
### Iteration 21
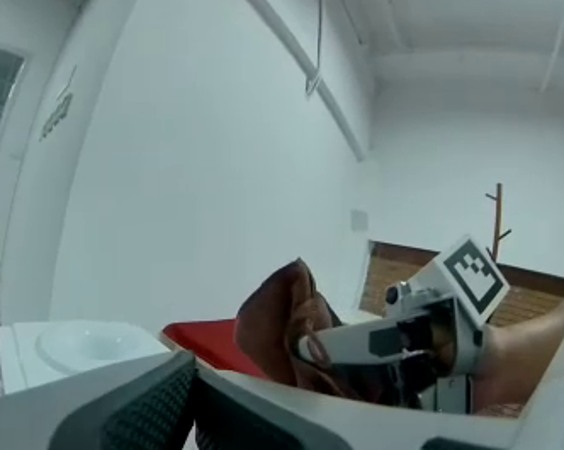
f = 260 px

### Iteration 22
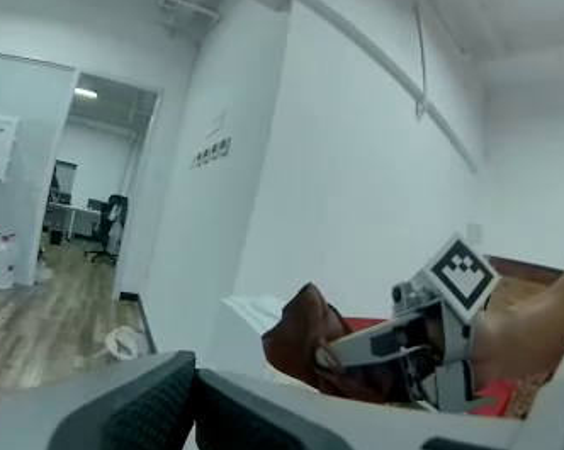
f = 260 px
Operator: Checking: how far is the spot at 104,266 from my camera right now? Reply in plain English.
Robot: Roughly 129.4 inches from the viewpoint.
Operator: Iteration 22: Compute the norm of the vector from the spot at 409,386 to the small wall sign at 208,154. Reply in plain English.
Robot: My estimate is 58.2 inches.
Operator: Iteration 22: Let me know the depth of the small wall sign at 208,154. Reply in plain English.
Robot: The small wall sign at 208,154 sits about 58.0 inches away.
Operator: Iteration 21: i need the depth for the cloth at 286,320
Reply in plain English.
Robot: Approximately 8.3 inches.
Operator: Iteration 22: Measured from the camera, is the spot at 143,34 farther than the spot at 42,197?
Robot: yes
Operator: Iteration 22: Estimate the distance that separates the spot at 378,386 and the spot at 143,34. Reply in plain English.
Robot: I get 133.9 inches.
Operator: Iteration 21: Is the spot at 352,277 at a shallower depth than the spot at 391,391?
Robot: no
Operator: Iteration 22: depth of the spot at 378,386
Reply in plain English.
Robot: It's roughly 9.3 inches from the lens.
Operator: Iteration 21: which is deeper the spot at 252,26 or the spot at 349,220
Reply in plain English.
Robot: Farther: the spot at 349,220
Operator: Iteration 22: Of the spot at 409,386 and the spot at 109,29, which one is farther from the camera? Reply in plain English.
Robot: The spot at 109,29 is the farther one.
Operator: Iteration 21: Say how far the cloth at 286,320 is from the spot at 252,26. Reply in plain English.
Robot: It's about 48.4 inches.
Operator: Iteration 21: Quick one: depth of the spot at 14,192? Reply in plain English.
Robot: Approximately 54.2 inches.
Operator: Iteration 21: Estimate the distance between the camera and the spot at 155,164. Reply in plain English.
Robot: Its depth is about 26.1 inches.
